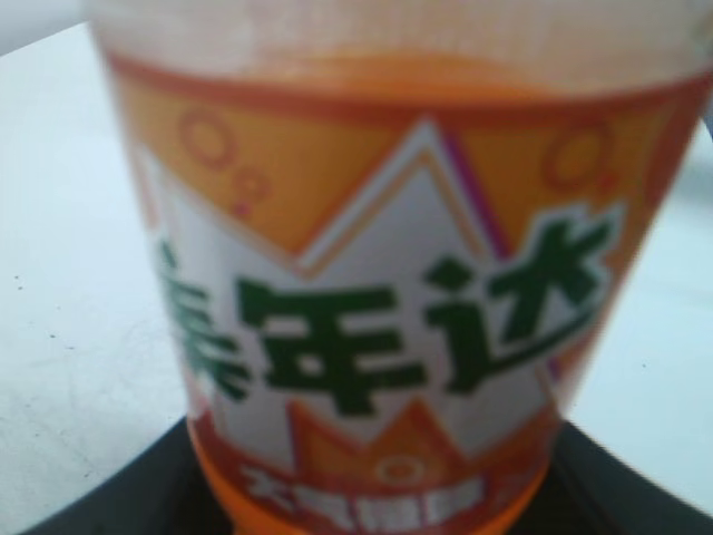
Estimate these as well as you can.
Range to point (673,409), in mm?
224
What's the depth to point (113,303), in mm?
255
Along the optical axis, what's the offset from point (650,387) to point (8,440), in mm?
-32
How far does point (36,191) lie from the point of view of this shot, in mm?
322
